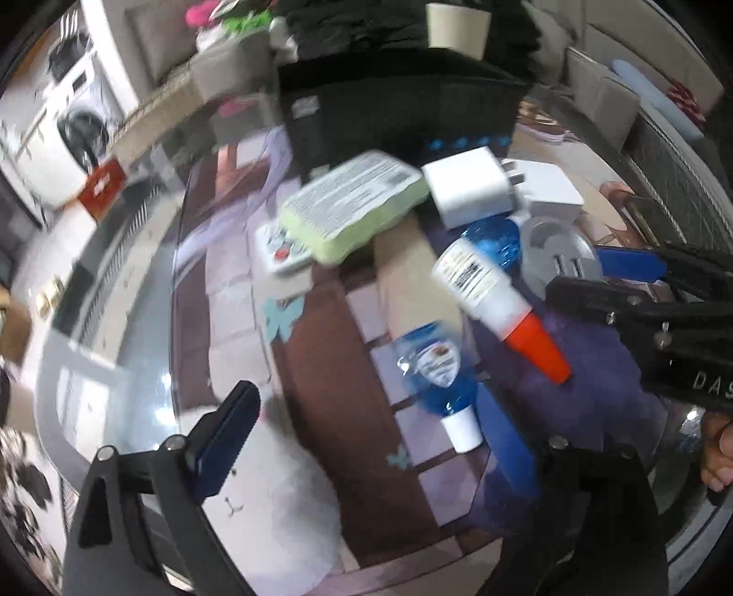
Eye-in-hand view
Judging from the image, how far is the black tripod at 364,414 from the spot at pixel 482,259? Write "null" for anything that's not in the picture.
null
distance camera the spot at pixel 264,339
It's roughly 136 mm from the lens.
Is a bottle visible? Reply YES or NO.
YES
